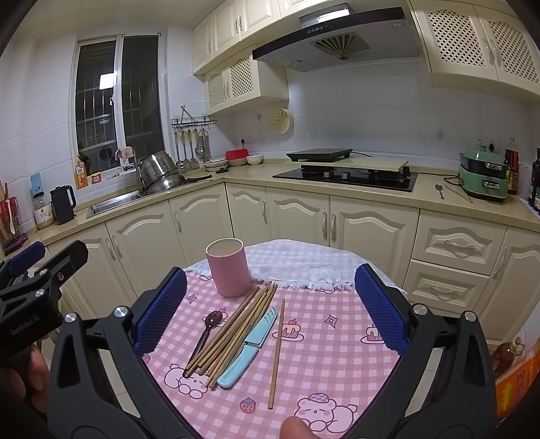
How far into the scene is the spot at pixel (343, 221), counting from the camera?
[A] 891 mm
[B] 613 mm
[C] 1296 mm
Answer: A
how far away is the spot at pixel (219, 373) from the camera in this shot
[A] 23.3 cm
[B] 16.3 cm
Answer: A
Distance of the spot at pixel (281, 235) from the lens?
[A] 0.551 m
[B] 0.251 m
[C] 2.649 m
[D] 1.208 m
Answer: D
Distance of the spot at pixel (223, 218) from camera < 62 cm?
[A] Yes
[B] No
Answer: B
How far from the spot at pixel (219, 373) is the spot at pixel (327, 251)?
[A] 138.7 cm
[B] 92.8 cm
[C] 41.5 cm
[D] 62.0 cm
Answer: C
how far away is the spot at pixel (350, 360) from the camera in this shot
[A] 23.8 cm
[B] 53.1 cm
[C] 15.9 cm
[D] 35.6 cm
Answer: A
